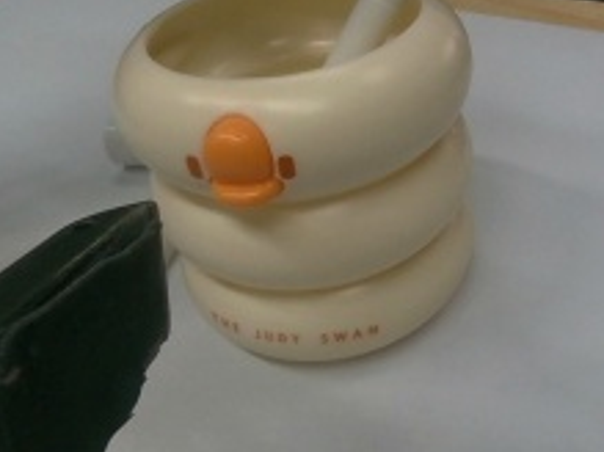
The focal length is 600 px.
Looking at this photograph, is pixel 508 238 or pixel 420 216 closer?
pixel 420 216

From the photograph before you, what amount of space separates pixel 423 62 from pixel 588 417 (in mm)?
112

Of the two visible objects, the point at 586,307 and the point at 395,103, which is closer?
the point at 395,103

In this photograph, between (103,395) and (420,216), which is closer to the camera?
(103,395)

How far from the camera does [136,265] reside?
83mm

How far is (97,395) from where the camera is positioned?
7.8 centimetres

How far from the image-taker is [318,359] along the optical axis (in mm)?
188

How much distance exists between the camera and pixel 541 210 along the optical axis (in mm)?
233

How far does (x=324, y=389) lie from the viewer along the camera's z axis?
0.192 metres

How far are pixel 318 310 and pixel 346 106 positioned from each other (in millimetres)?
65

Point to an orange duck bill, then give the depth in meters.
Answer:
(238, 155), 0.138 meters

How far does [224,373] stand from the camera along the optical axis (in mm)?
205

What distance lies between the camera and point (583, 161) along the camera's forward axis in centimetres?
25.1

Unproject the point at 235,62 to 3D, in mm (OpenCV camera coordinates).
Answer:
(-22, -56, 209)

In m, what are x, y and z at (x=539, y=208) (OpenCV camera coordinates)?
(0.097, -0.007, 0.234)

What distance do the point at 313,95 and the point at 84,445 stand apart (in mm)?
86

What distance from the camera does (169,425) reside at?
19.4 cm

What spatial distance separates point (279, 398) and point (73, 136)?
0.217 metres
